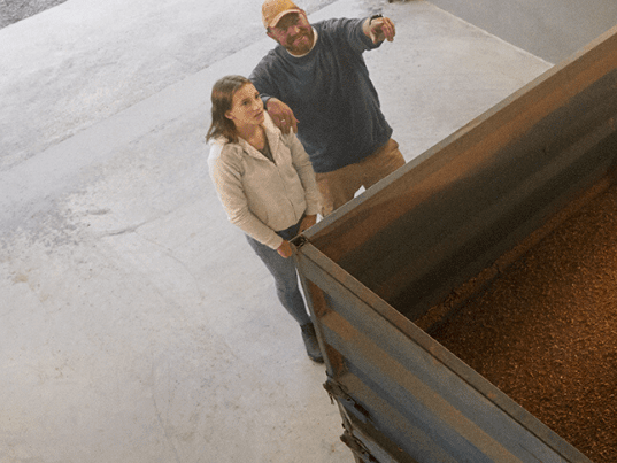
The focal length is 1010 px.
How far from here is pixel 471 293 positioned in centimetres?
255

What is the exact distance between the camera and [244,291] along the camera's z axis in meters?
4.06

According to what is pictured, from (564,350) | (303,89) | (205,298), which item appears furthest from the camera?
(205,298)

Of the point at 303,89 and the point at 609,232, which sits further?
the point at 303,89

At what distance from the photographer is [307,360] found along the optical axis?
12.2ft

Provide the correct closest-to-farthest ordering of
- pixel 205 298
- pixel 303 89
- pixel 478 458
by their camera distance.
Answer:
1. pixel 478 458
2. pixel 303 89
3. pixel 205 298

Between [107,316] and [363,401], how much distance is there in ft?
6.83

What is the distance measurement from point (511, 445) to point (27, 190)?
139 inches

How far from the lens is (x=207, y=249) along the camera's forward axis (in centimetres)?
428

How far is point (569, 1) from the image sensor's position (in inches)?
180

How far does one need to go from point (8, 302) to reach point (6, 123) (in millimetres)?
1391

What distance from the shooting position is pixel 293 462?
134 inches

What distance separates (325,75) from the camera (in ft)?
11.1

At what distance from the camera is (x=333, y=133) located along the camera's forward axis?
3480mm

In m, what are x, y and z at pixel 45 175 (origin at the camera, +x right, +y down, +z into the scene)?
(-1.16, -0.26, 4.91)

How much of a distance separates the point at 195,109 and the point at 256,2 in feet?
3.64

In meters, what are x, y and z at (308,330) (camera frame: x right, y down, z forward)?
(0.01, 0.34, 3.60)

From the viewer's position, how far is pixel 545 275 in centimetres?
253

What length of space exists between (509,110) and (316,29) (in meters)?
1.23

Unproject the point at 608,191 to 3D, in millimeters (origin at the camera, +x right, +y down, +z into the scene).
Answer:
(841, -110, 2751)

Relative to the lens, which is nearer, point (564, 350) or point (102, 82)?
point (564, 350)

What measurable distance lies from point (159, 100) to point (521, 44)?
1839 millimetres

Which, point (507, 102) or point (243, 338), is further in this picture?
point (243, 338)
